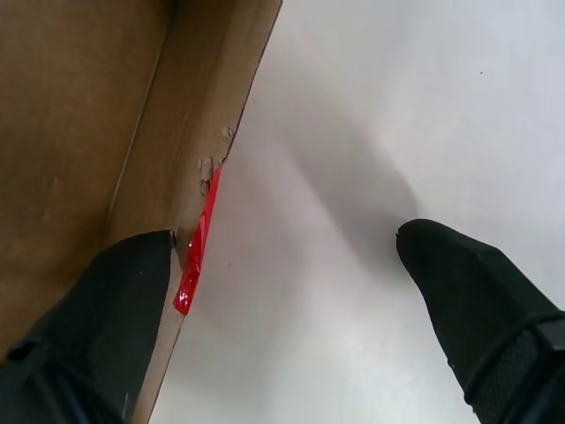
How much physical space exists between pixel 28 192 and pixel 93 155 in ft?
0.074

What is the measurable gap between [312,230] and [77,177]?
0.079 meters

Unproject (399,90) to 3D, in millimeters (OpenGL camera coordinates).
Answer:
(38, 37, -111)

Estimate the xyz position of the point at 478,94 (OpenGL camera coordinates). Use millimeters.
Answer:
(61, 34, -106)

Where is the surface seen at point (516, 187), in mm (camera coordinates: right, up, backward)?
(73, 6, -106)

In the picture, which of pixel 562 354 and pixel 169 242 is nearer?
pixel 562 354

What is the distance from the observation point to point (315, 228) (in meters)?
0.115

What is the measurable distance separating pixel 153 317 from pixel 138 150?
67 mm

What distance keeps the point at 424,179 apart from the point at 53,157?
114mm

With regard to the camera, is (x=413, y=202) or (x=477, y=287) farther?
(x=413, y=202)

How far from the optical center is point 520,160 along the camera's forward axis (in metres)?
0.105

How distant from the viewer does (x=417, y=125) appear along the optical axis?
10.9 cm

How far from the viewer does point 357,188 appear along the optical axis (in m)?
0.113

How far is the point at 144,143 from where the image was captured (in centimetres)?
12.3

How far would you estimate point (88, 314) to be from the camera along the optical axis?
2.37 inches

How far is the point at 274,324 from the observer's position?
0.387ft

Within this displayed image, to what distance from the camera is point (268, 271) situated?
0.388 ft

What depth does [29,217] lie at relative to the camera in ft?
0.343

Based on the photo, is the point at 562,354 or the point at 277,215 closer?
the point at 562,354

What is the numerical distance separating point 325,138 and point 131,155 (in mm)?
71

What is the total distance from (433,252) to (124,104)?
110 mm
